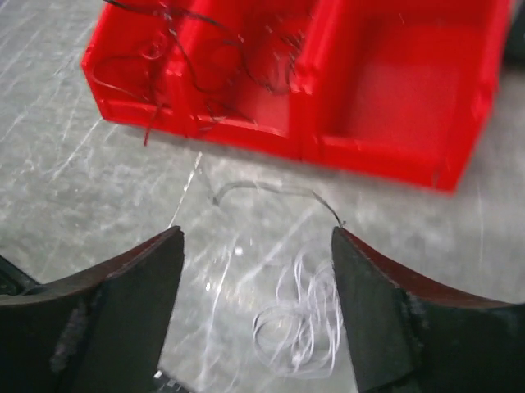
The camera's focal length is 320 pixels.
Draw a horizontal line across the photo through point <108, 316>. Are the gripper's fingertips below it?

no

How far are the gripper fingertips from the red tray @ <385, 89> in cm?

21.7

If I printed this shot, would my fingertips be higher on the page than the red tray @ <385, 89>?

no

